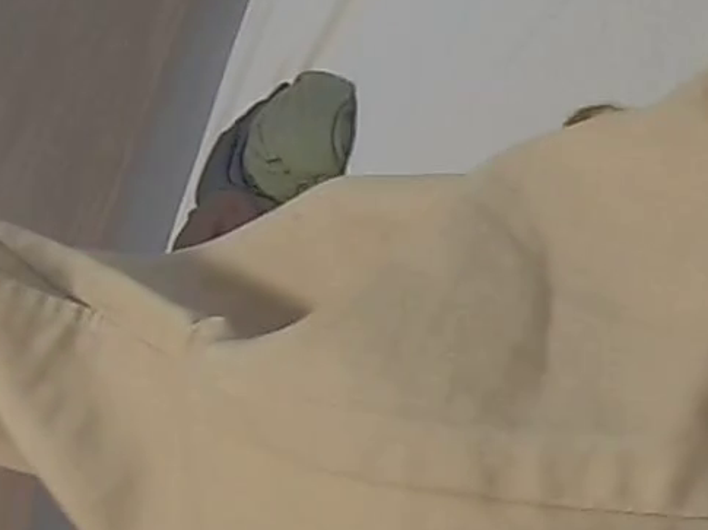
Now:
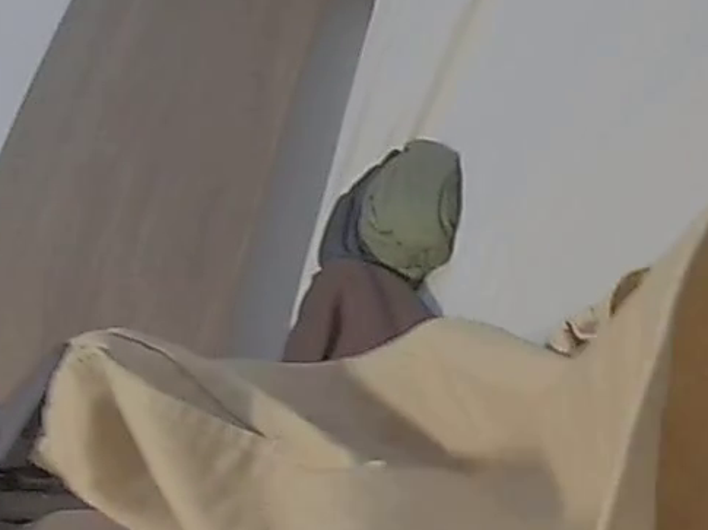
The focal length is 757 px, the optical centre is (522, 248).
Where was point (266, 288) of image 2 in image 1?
[136, 234]
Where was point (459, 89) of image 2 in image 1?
[357, 23]
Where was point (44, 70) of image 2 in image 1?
out of view
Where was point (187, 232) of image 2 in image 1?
[55, 178]
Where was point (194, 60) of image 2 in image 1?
[74, 0]
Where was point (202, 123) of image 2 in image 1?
[77, 65]
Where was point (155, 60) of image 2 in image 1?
out of view
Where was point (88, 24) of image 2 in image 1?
out of view
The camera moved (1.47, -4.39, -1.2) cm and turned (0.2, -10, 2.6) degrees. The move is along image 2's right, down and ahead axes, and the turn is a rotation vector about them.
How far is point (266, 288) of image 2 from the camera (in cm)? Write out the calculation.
In image 1: (136, 234)
Lens distortion: too large to triangulate
Estimated depth ≈ 106.0 cm
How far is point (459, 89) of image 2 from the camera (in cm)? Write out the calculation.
In image 1: (357, 23)
Lens distortion: too large to triangulate
Estimated depth ≈ 62.1 cm
